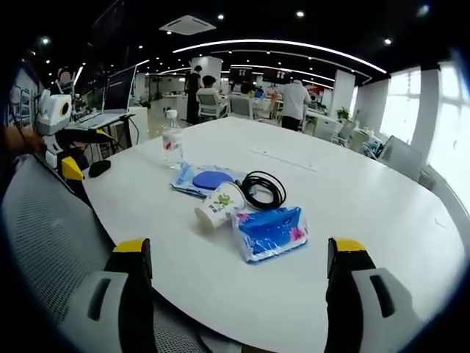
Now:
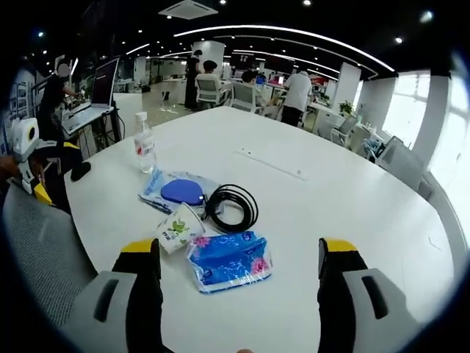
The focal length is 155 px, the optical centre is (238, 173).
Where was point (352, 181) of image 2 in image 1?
[356, 172]
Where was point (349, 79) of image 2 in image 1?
[344, 86]
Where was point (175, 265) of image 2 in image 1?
[219, 240]
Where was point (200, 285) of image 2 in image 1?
[249, 253]
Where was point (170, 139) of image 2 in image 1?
[189, 142]
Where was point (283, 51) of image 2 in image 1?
[279, 63]
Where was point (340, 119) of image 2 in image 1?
[338, 125]
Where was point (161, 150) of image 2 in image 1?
[182, 151]
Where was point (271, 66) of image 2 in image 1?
[268, 79]
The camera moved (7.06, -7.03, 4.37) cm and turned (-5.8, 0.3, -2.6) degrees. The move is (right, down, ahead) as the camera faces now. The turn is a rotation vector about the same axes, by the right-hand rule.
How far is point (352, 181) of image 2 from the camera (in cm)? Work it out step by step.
Same point in image 1: (356, 172)
Lens distortion: too large to triangulate
Depth by eye ≈ 55.0 cm
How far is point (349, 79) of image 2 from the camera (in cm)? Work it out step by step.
Same point in image 1: (344, 86)
Lens distortion: too large to triangulate
Depth by eye ≈ 361.8 cm
